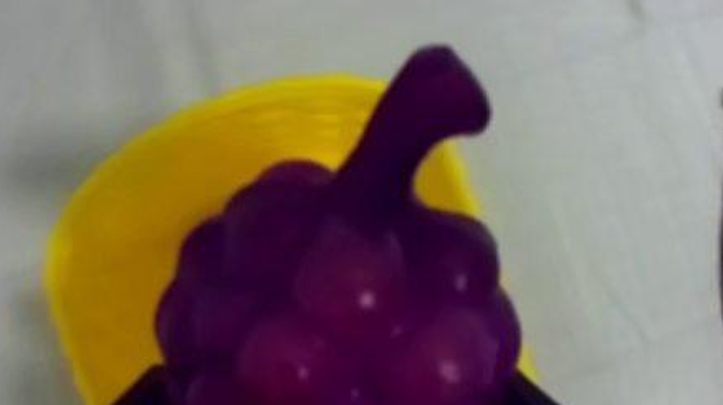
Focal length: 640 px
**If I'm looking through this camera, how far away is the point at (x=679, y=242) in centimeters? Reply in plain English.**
34.8 cm, roughly.

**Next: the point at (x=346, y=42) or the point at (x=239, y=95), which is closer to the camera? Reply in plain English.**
I'd say the point at (x=239, y=95).

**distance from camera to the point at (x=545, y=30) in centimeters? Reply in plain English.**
Close to 35.8 cm.

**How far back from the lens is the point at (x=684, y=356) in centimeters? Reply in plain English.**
Looks like 34.7 cm.

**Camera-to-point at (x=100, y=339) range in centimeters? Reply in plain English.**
28.5 cm, roughly.

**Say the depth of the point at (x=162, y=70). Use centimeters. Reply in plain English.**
Close to 38.1 cm.

